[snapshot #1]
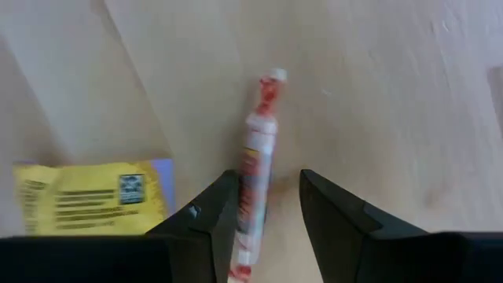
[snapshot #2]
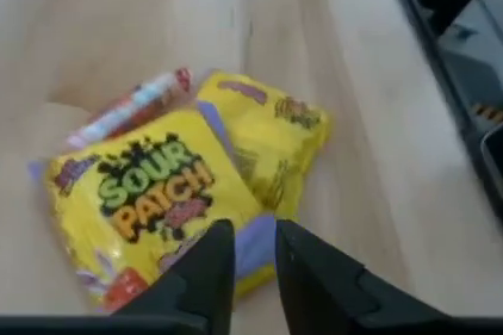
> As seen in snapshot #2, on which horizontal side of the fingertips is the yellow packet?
left
